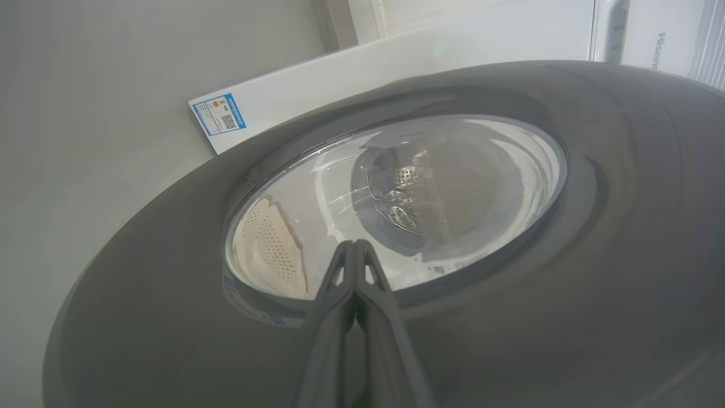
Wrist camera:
Prompt: Find the distance between the spot at x=292, y=110 and the camera.
Response: Estimated at 49.3 centimeters.

Prompt: Between the spot at x=90, y=131 and the spot at x=210, y=149, which is at greater depth?
Response: The spot at x=210, y=149, I'd say.

Prompt: What depth would a depth sensor at the camera report for the spot at x=416, y=56?
Response: About 39.1 centimeters from the camera.

Prompt: Depth ordering question: the spot at x=177, y=151 in front of the spot at x=104, y=200 relative to the camera? Write 1 for yes and 0 for no.
Response: 0

